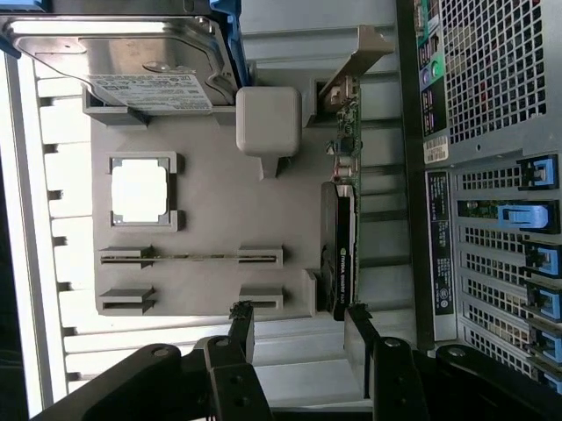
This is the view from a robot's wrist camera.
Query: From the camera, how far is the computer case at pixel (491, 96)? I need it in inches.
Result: About 7.7 inches from the camera.
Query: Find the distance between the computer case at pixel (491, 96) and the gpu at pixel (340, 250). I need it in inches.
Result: I get 4.9 inches.
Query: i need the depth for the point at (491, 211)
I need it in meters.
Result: The point at (491, 211) sits about 0.231 meters away.
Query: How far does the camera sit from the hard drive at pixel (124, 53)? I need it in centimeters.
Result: 16.4 centimeters or so.
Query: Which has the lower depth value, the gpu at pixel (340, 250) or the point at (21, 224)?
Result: That would be the gpu at pixel (340, 250).
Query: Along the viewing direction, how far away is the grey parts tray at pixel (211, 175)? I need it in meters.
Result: Estimated at 0.291 meters.
